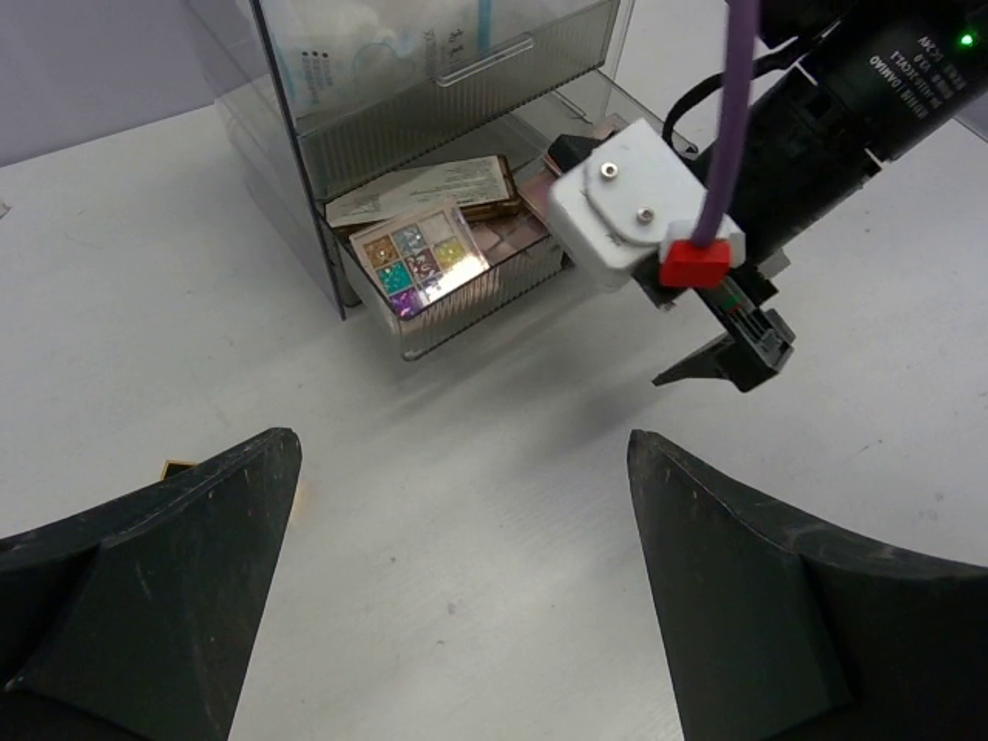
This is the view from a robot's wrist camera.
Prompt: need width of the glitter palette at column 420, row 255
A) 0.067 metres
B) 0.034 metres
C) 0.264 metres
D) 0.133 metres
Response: A

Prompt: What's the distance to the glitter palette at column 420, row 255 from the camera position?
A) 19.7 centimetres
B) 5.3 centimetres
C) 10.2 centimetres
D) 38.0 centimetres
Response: D

